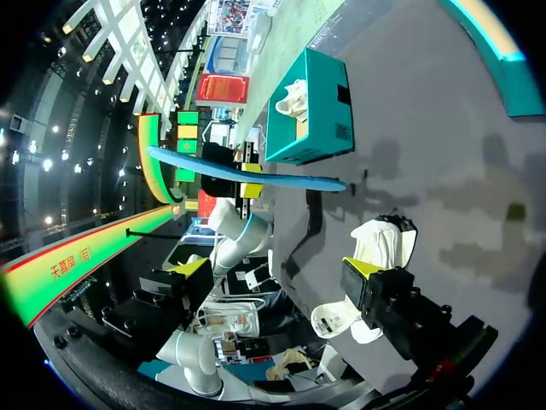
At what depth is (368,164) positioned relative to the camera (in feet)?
1.25

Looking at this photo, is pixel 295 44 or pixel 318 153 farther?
pixel 295 44

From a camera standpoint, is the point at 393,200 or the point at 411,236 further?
the point at 393,200

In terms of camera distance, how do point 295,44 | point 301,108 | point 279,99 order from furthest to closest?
1. point 295,44
2. point 279,99
3. point 301,108

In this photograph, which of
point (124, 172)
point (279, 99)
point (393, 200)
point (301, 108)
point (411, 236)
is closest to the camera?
point (411, 236)

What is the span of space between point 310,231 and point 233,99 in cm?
743.1

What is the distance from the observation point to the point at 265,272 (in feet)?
7.49

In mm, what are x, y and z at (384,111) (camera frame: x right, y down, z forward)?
(242, -191, 322)

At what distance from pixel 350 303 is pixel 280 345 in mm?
3843

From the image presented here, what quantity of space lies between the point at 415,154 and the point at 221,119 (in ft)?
26.20

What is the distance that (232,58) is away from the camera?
582.6 cm

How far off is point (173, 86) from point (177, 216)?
6.09 meters

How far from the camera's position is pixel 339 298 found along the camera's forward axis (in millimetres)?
439

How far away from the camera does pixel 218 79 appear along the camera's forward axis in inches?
241.56

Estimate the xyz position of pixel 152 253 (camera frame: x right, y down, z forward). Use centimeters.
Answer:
(-505.3, 230.4, 581.6)

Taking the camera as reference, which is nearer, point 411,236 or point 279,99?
point 411,236

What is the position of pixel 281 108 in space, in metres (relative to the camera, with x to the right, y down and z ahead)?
(0.017, -0.342, 0.644)

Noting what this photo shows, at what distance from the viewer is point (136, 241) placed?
18.270 ft

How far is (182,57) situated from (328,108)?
9.67m

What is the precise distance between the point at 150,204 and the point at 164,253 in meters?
2.31

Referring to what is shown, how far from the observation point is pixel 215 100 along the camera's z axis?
6378 mm

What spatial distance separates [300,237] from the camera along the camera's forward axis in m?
0.71

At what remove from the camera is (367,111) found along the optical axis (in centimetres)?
37.4
